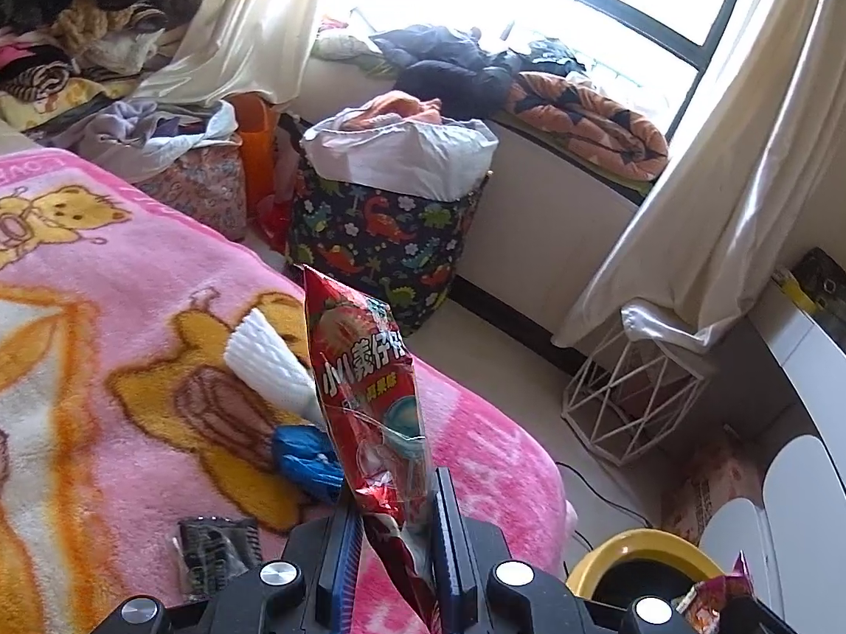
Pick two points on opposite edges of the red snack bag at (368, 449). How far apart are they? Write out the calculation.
Real span: about 2.2 cm
Opposite edges: (338, 455), (424, 440)
Apparent span = sqrt((424 - 338)^2 + (455 - 440)^2) = 87 px
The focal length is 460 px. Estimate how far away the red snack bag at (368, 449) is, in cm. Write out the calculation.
Depth = focal length * real span / apparent span = 460 * 2.2 / 87 = 11.6 cm
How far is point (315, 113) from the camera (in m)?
1.455
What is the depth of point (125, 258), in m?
0.379
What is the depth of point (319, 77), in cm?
137.7
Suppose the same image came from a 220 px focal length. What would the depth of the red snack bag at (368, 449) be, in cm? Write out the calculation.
Depth = focal length * real span / apparent span = 220 * 2.2 / 87 = 5.6 cm
